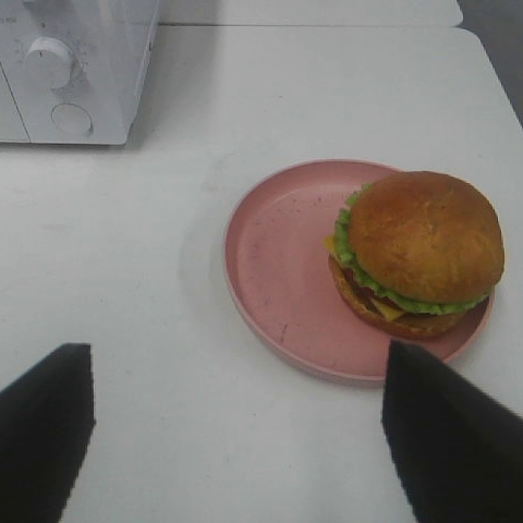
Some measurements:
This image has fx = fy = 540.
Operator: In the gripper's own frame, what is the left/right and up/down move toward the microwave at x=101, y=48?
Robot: Left by 103 millimetres; up by 59 millimetres
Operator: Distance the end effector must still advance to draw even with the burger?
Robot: 216 millimetres
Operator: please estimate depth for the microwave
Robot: 445 millimetres
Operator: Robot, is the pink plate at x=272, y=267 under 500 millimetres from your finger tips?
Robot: Yes
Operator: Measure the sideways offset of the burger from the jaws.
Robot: Right by 118 millimetres
